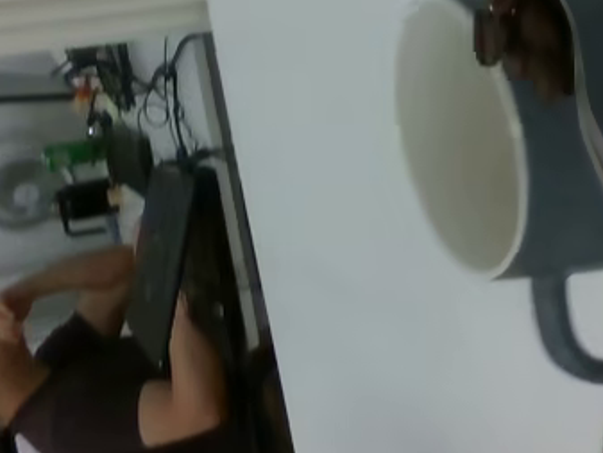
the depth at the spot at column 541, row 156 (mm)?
Approximately 257 millimetres.
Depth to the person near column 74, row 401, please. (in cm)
The camera is 214.1 centimetres from the person near column 74, row 401.
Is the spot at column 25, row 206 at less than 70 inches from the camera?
No.
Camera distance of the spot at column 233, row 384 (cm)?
It's about 198.2 centimetres away.
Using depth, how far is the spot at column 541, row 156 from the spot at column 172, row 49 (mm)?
Estimated: 1279 millimetres.
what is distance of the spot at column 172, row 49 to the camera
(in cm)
It's roughly 149.3 centimetres from the lens.
